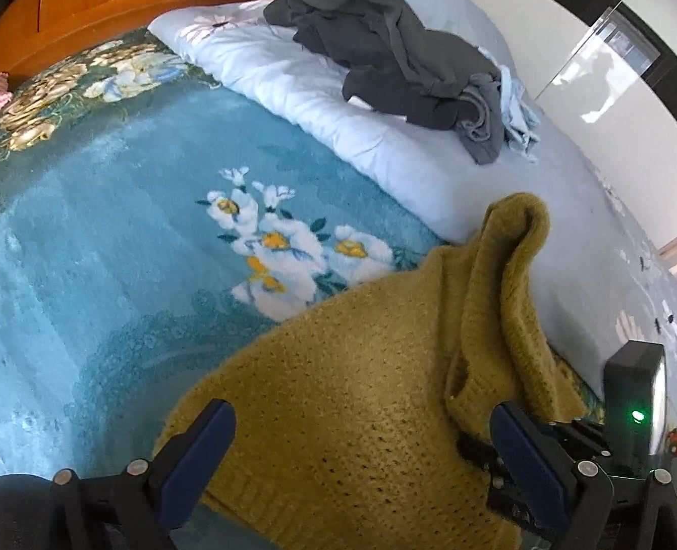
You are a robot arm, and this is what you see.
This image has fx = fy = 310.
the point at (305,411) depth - 174 millimetres.
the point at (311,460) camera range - 158 millimetres.
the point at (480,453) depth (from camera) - 158 millimetres.
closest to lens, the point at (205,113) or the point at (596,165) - The point at (205,113).
